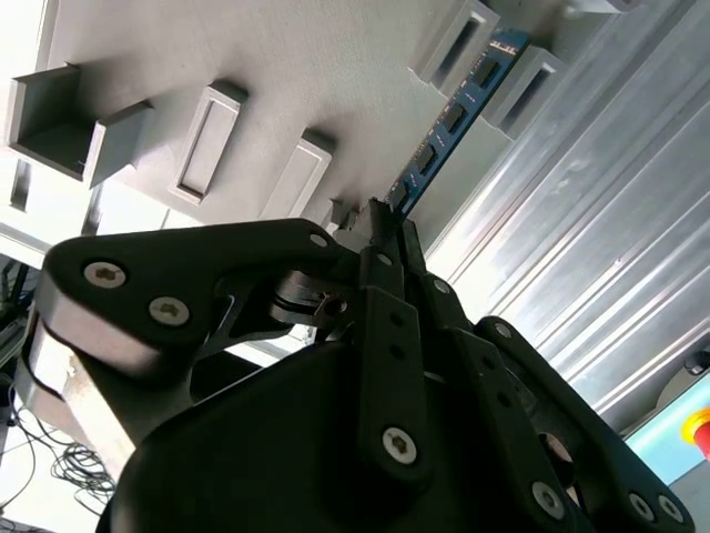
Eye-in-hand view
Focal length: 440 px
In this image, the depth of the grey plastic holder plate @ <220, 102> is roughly 19.8 cm.
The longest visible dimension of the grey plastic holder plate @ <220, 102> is 6.2 cm.
